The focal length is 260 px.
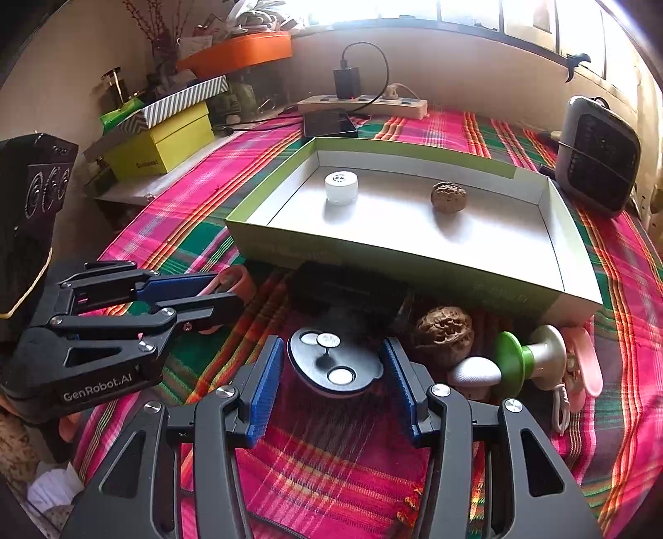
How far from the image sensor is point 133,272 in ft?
0.416

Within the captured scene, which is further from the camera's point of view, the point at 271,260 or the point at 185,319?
the point at 271,260

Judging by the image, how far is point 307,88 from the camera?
52.2cm

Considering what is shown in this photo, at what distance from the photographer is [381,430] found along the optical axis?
100mm

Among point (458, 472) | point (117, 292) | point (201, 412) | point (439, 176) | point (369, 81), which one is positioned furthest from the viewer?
point (369, 81)

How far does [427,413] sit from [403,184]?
19.9cm

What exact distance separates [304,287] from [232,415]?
0.080 m

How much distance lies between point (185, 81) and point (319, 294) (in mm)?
641

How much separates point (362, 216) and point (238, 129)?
421 mm

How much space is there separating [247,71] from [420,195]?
49.9 centimetres

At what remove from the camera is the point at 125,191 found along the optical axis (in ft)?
1.222

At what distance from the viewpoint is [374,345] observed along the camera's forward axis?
115 millimetres

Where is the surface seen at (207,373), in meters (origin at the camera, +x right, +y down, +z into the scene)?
(-0.070, 0.055, 0.127)

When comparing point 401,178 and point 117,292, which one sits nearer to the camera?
point 117,292

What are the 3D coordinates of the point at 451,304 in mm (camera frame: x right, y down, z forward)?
(68, 14, 130)

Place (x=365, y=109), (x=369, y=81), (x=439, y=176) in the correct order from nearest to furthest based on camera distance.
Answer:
(x=439, y=176)
(x=365, y=109)
(x=369, y=81)

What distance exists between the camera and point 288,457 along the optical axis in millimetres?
96

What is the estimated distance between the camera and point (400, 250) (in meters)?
0.117

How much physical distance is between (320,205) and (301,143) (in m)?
0.170

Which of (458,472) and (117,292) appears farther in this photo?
(117,292)

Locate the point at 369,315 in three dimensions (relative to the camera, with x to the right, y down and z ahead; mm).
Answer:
(19, 18, 122)

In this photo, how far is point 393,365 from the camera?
94mm

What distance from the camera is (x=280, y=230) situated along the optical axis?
0.455 ft
